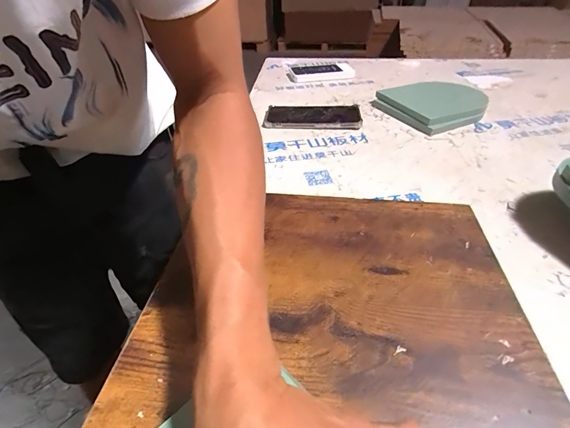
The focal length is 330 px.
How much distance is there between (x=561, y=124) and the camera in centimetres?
54.1

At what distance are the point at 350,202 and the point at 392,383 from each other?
212 millimetres

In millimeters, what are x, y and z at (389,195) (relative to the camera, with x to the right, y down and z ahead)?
(132, -24, 414)

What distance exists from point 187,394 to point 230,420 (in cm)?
8.2

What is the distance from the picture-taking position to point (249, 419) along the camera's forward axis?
16.4cm

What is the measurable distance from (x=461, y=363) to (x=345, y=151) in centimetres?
33.0

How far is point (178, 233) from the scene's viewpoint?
2.093 feet

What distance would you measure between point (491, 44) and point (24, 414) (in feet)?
6.061

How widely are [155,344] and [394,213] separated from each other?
0.918 feet

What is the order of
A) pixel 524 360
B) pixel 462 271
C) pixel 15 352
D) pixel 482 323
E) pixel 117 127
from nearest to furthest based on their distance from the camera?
pixel 524 360 < pixel 482 323 < pixel 462 271 < pixel 117 127 < pixel 15 352

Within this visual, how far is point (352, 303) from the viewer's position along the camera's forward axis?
28.9 centimetres

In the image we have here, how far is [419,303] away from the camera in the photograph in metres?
0.289

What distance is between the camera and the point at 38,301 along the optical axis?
498mm

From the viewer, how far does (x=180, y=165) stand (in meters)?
0.266

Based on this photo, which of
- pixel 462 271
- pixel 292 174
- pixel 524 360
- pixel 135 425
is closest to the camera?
pixel 135 425

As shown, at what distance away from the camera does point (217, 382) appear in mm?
178

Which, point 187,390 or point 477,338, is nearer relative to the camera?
point 187,390

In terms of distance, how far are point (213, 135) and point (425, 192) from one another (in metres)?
0.284

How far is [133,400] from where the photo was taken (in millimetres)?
229

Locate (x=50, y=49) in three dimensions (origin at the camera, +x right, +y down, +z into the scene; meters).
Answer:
(-0.146, -0.102, 0.205)

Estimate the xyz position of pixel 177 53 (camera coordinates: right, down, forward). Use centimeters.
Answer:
(-8.2, -12.4, 25.3)

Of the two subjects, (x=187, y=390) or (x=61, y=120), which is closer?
(x=187, y=390)

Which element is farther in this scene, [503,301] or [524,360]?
[503,301]
